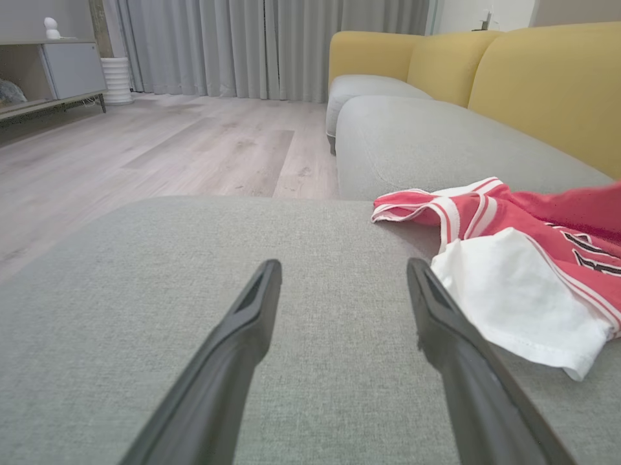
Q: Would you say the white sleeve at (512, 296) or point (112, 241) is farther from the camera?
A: point (112, 241)
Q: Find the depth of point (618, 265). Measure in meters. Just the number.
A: 0.229
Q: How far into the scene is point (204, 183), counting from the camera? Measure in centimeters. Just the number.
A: 139.5
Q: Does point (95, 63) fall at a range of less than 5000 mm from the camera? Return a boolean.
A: True
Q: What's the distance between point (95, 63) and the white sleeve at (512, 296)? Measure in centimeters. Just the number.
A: 298.6
